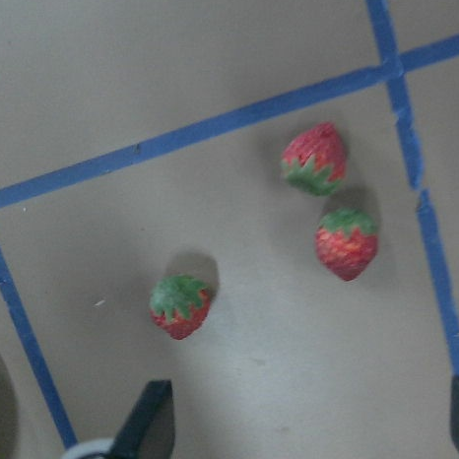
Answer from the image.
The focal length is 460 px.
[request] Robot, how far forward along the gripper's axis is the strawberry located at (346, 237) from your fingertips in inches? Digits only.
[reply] 2.4
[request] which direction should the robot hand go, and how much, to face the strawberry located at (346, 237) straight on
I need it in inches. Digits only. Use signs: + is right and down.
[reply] (+0.8, -1.8)
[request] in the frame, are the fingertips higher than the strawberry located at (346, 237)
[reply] no
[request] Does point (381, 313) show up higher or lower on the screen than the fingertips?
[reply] higher
